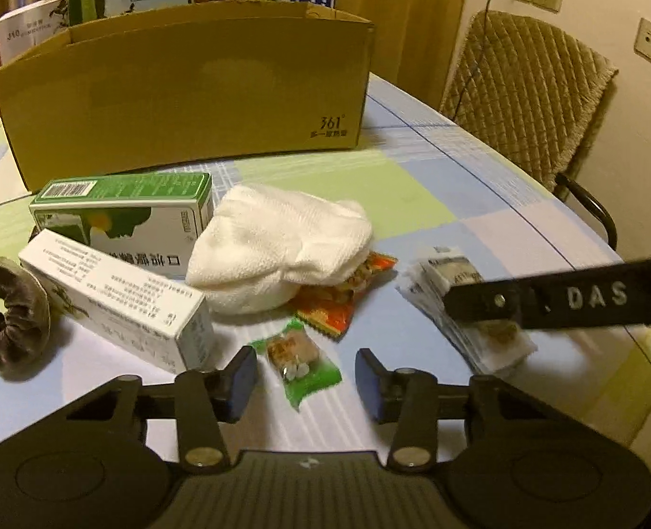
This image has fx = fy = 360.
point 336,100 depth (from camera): 30.1 centimeters
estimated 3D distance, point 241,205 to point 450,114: 91.1 centimeters
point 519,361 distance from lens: 16.7 centimeters
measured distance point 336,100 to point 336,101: 0.1 centimeters
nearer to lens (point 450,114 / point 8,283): point 8,283
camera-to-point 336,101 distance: 30.1 centimeters
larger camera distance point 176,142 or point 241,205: point 176,142
